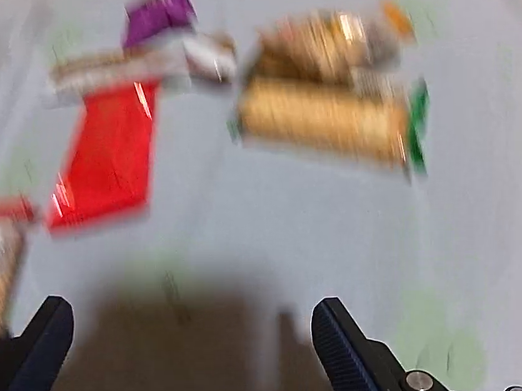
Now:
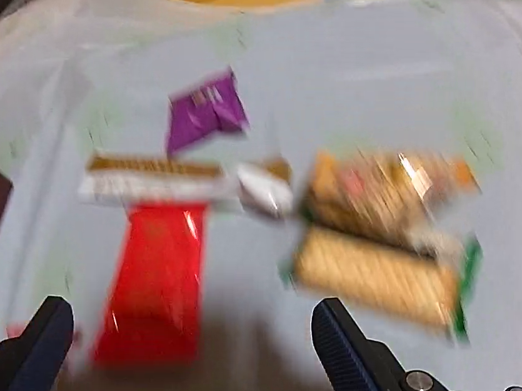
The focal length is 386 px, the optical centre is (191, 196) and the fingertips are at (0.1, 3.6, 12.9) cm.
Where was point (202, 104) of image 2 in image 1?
[155, 8]
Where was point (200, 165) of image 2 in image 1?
[150, 48]
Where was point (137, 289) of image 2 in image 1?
[90, 161]
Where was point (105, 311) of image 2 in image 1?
[59, 185]
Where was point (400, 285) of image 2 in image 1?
[345, 119]
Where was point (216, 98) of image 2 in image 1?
[167, 2]
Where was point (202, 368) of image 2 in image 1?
[152, 222]
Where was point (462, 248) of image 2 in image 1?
[411, 88]
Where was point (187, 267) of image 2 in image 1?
[137, 134]
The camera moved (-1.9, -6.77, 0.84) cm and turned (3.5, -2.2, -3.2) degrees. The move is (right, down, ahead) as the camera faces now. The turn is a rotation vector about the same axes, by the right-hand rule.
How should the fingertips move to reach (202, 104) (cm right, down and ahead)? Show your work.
Same point in image 1: (155, 8)
Lens distortion: too large to triangulate
Estimated depth ≈ 27.5 cm
Right of the camera ≈ 0.9 cm
Down from the camera ≈ -6.7 cm
From the fingertips = (right, down, depth) − fingertips = (0.9, -6.7, 27.5) − (0.1, 3.6, 12.9) = (0.8, -10.3, 14.6) cm
Between the fingers? no
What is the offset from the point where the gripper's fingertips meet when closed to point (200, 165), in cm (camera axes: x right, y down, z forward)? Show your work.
Same point in image 1: (150, 48)
Lens distortion: too large to triangulate
Estimated depth ≈ 26.2 cm
Right of the camera = (x − centre x) × depth ÷ focal length = (200 − 191) × 26.2 ÷ 386 = 0.6 cm
Down from the camera = (y − centre y) × depth ÷ focal length = (165 − 196) × 26.2 ÷ 386 = -2.1 cm
From the fingertips = (right, down, depth) − fingertips = (0.6, -2.1, 26.2) − (0.1, 3.6, 12.9) = (0.5, -5.7, 13.3) cm
Between the fingers? no
